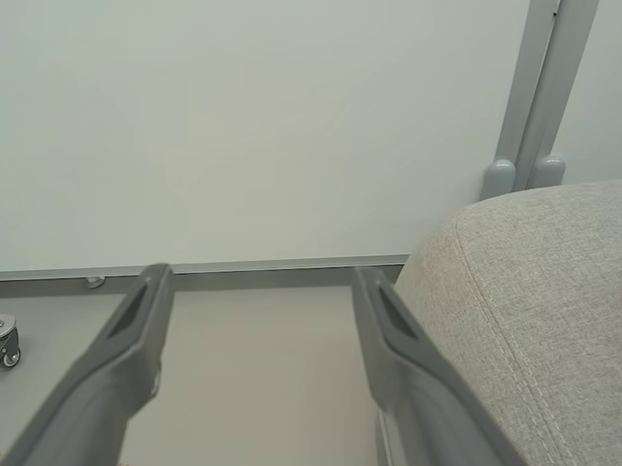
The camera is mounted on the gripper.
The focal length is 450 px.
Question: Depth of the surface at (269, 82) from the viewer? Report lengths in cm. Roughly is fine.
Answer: 56cm from the camera.

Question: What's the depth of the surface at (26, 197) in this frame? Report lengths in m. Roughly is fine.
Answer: I'd say 0.62m.

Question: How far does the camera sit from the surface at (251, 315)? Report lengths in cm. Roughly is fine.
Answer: Around 73cm.

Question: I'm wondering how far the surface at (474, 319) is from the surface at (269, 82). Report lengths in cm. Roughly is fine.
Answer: ~38cm

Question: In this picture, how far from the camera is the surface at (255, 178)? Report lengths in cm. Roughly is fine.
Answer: Maybe 63cm.

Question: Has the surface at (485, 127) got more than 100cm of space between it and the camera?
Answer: nope

